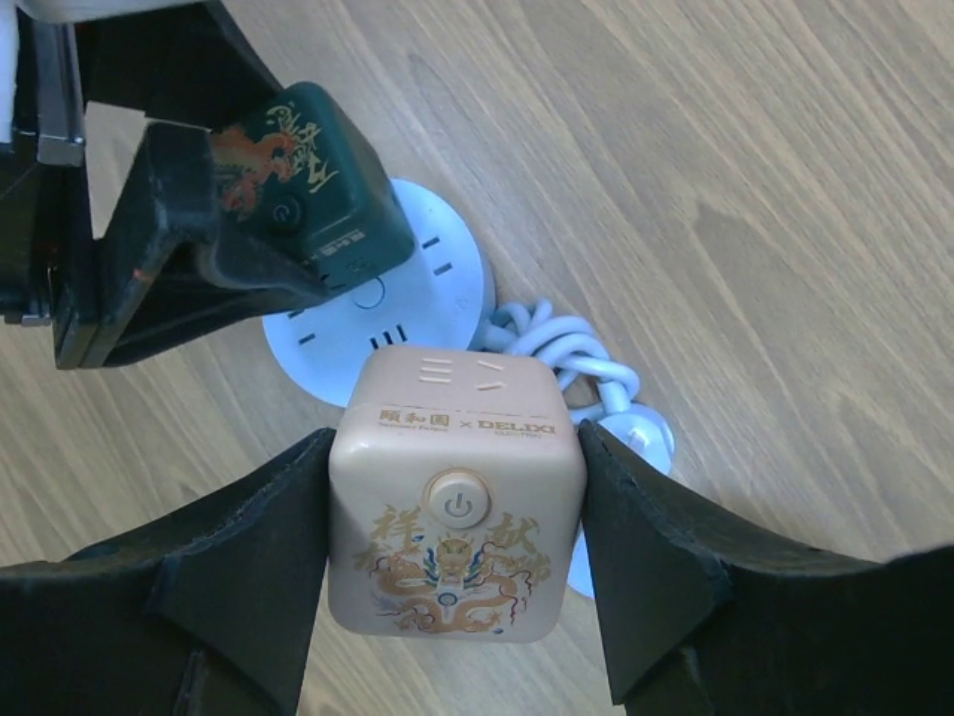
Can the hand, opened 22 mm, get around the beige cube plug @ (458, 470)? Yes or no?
no

